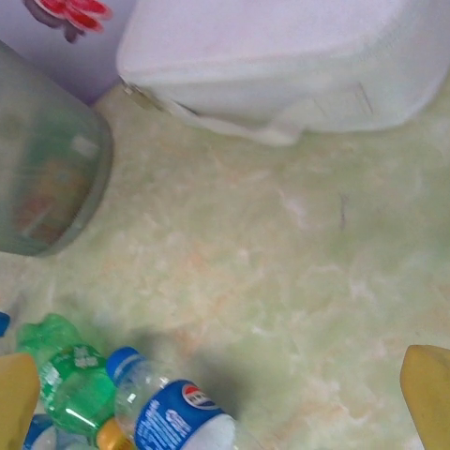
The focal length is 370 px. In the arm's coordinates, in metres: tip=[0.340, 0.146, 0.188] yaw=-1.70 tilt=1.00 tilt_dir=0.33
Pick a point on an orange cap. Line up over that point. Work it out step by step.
Orange cap: at (108, 436)
Where the gripper would land: (379, 376)
Error right in the picture ≈ -0.188 m
Error up in the picture ≈ -0.038 m
Picture right, in the arm's axes = (cos(yaw), sin(yaw)) = (cos(-1.70), sin(-1.70)) = (-0.129, -0.992)
Picture up, in the arm's axes = (-sin(yaw), cos(yaw)) = (0.992, -0.129)
Move = error right × picture right + error up × picture up = -0.188 × (-0.129, -0.992) + (-0.038) × (0.992, -0.129) = (-0.013, 0.191) m
New position = tip + move = (0.340, 0.146) + (-0.013, 0.191) = (0.327, 0.337) m
Length of the move = √((-0.013)² + 0.191²) = 0.191 m
Lined up already (within 0.02 m)? 0.191 ≥ 0.02, so no
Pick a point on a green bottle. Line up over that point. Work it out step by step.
Green bottle: at (76, 388)
Where the gripper would land: (379, 376)
Error right in the picture ≈ -0.216 m
Error up in the picture ≈ -0.005 m
Picture right, in the arm's axes = (cos(yaw), sin(yaw)) = (cos(-1.70), sin(-1.70)) = (-0.129, -0.992)
Picture up, in the arm's axes = (-sin(yaw), cos(yaw)) = (0.992, -0.129)
Move = error right × picture right + error up × picture up = -0.216 × (-0.129, -0.992) + (-0.005) × (0.992, -0.129) = (0.023, 0.215) m
New position = tip + move = (0.340, 0.146) + (0.023, 0.215) = (0.363, 0.361) m
Length of the move = √(0.023² + 0.215²) = 0.216 m
Lined up already (within 0.02 m)? 0.216 ≥ 0.02, so no
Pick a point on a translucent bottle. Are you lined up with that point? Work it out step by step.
Translucent bottle: at (164, 412)
Where the gripper would land: (379, 376)
Error right in the picture ≈ -0.123 m
Error up in the picture ≈ -0.020 m
Picture right, in the arm's axes = (cos(yaw), sin(yaw)) = (cos(-1.70), sin(-1.70)) = (-0.129, -0.992)
Picture up, in the arm's axes = (-sin(yaw), cos(yaw)) = (0.992, -0.129)
Move = error right × picture right + error up × picture up = -0.123 × (-0.129, -0.992) + (-0.020) × (0.992, -0.129) = (-0.004, 0.125) m
New position = tip + move = (0.340, 0.146) + (-0.004, 0.125) = (0.336, 0.271) m
Length of the move = √((-0.004)² + 0.125²) = 0.125 m
Lined up (within 0.02 m)? 0.125 ≥ 0.02, so no
